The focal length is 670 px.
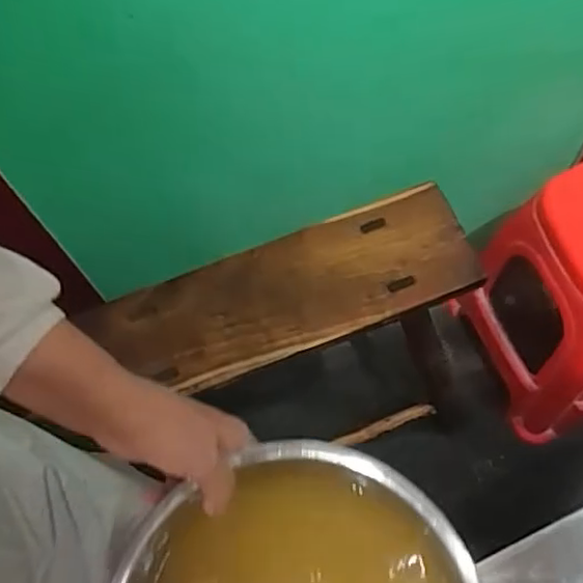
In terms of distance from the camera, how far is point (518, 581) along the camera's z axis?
1.790ft

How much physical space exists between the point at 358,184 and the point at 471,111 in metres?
0.206

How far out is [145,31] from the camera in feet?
2.611

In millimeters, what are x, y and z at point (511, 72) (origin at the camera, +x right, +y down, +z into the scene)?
(311, -307, 950)

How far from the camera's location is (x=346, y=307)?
0.866m

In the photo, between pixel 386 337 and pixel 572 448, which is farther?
pixel 386 337

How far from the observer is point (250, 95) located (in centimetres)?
95.1

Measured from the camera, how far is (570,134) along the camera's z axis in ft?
3.411

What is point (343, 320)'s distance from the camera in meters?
0.859

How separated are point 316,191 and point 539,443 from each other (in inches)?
27.78

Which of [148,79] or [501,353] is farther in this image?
[501,353]

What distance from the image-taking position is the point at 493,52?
0.921m

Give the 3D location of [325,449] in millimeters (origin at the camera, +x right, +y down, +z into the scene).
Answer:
(23, 109, 451)

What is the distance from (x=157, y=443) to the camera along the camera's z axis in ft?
1.428

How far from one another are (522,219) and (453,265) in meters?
0.313

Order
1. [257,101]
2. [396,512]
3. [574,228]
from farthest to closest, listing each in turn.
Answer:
[574,228]
[257,101]
[396,512]

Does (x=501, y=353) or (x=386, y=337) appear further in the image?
(x=386, y=337)

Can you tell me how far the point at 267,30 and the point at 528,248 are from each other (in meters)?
0.567

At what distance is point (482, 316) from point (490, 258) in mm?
200

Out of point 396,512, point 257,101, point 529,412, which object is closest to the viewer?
point 396,512

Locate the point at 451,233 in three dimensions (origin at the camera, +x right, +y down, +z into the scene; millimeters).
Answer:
(218, -77, 906)

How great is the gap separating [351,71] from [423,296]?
1.071 feet

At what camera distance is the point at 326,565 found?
18.72 inches
